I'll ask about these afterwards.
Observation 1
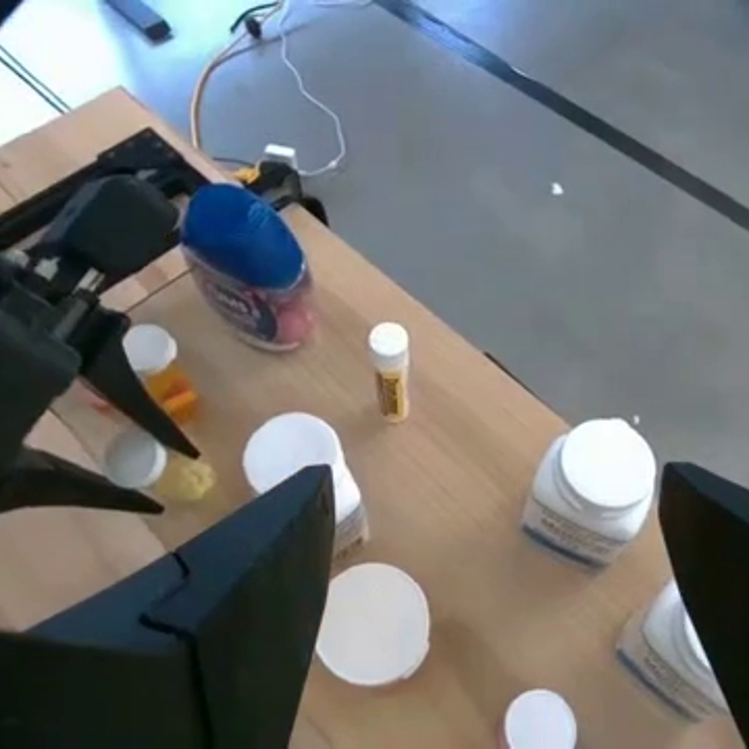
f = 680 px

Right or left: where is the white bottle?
Right.
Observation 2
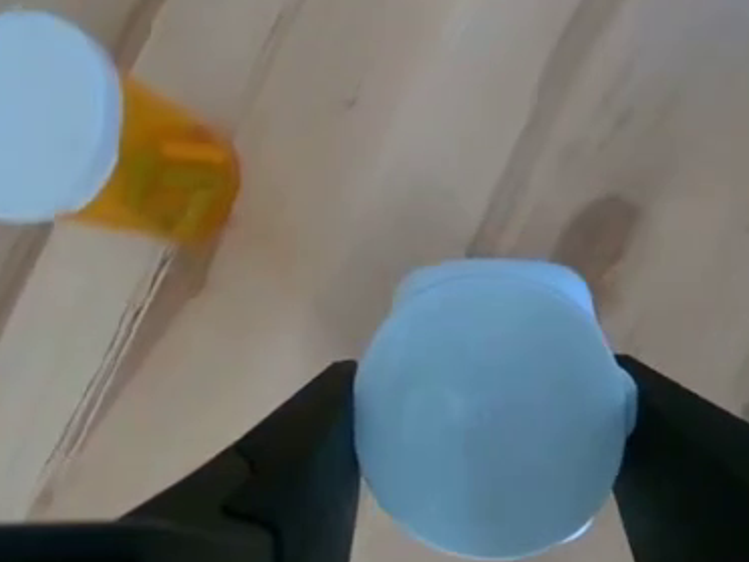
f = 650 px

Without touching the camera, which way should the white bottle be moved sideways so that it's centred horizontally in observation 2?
Left.
